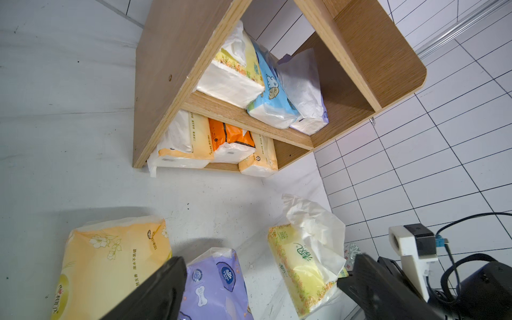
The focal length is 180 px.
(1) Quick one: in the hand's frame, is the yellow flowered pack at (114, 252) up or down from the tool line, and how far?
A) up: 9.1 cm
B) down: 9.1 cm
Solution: B
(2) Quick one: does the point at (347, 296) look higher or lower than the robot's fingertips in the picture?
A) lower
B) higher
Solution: A
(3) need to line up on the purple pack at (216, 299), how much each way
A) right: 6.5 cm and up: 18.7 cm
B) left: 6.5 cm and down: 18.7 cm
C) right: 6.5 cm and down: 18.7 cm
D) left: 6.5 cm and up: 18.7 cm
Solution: B
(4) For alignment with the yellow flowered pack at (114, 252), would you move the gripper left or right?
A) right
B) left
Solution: B
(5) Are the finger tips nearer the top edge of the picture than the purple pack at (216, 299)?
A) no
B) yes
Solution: B
